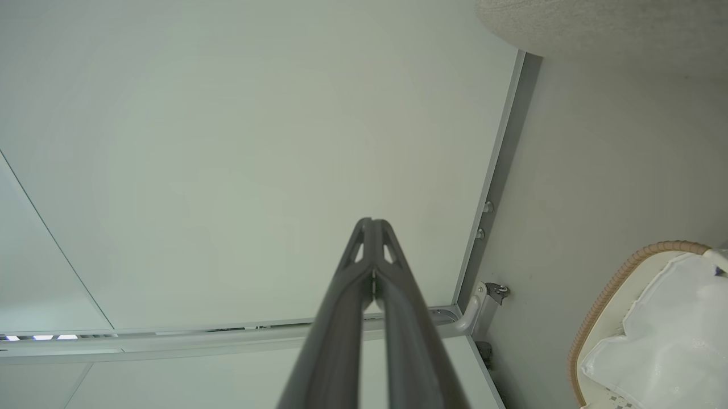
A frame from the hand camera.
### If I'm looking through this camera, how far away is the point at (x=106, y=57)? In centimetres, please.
50.3 centimetres

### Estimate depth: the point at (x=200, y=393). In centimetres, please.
79.2 centimetres

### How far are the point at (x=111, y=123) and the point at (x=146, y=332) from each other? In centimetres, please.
70.4 centimetres

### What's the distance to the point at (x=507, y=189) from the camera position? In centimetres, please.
82.7 centimetres

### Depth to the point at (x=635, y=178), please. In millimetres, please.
471 millimetres

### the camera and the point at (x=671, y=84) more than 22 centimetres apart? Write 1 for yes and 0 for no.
1

